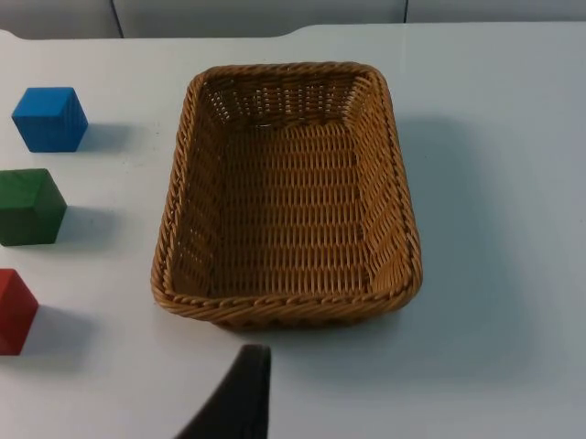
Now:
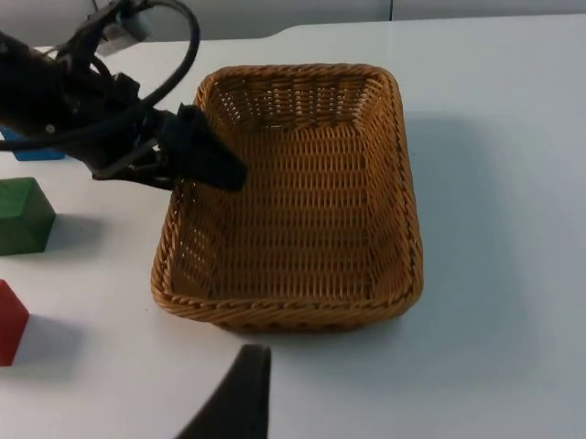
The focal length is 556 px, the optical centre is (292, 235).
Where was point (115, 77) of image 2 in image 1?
moved
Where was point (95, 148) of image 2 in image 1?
moved
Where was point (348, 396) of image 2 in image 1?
[349, 396]
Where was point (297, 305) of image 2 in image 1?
[298, 301]
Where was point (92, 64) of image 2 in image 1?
moved
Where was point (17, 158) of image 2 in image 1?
[30, 149]
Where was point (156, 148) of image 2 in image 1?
moved
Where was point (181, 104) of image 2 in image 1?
moved
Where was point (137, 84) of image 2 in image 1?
moved
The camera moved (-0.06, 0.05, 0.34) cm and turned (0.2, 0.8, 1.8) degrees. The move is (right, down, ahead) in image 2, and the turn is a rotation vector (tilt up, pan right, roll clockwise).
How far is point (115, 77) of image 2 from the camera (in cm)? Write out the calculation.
Same point in image 1: it moved, so can't triangulate
Estimated depth ≈ 39.3 cm
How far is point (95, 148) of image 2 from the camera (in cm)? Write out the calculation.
Same point in image 1: it moved, so can't triangulate
Estimated depth ≈ 37.6 cm
